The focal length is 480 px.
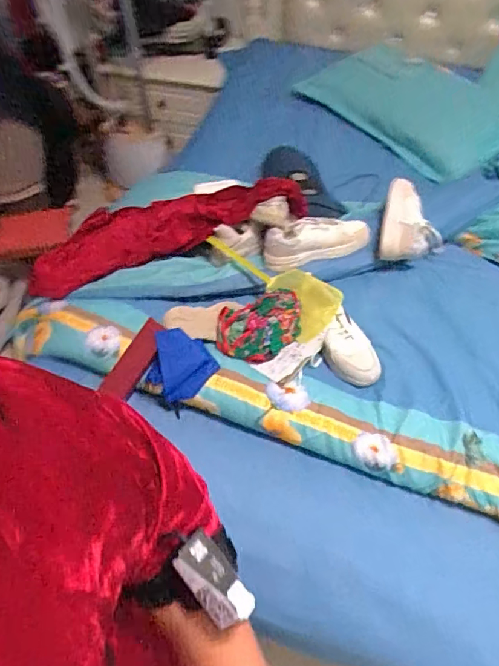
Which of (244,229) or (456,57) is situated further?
(456,57)

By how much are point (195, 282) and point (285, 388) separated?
33.1cm

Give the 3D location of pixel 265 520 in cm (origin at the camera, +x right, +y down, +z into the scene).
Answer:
(2.9, 35.0, 89.7)

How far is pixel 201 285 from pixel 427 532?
2.199 feet

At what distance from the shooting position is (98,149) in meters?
2.238

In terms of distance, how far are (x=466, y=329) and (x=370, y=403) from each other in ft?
1.121

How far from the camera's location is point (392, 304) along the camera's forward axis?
1.177 meters

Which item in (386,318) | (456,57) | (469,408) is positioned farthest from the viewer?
(456,57)

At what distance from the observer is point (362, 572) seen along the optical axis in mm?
827

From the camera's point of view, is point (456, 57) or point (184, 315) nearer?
point (184, 315)

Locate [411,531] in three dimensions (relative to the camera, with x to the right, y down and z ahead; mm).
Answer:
(282, 345, 841)

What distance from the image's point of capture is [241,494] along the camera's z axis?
3.019ft

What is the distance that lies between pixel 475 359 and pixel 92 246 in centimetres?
95.1

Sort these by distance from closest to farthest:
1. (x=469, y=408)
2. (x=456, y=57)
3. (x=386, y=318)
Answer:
(x=469, y=408) → (x=386, y=318) → (x=456, y=57)

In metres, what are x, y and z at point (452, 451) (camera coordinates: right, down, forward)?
(0.364, 0.212, 0.867)

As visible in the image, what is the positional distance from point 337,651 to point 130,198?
152.8 cm

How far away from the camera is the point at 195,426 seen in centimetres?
95.3

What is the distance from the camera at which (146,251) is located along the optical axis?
3.783 feet

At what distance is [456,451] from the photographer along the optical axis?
86.6 centimetres

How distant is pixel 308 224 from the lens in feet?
3.684

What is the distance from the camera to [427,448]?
2.865ft

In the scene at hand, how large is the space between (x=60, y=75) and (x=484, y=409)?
7.208 feet

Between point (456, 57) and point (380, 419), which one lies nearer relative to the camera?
point (380, 419)
